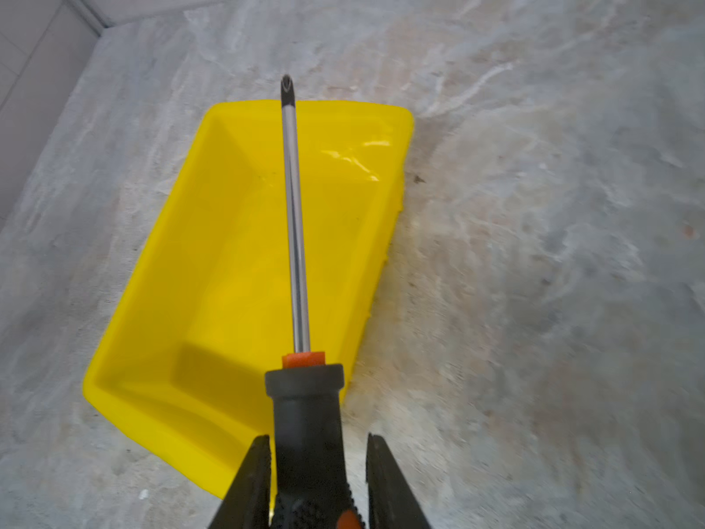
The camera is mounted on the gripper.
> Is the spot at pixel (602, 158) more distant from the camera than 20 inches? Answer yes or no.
No
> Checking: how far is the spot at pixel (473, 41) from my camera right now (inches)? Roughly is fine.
Approx. 12 inches
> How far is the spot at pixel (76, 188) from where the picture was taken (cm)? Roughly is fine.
Approx. 40 centimetres
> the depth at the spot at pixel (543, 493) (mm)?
Approx. 195 millimetres
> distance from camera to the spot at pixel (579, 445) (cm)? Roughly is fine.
Approx. 20 centimetres
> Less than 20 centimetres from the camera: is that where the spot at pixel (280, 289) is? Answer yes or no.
No
